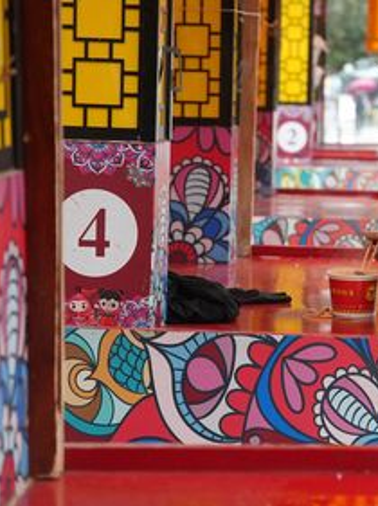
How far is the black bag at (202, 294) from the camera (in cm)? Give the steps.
Edge pixels: (165, 302), (237, 302)
Physical size ≈ 22.7 cm
Size in pixels = 237 - 165 = 72 px
Focal length ≈ 1550 px
Distance from the camera = focal length · physical size / size in pixels = 1550 · 22.7 / 72 = 488.7 cm
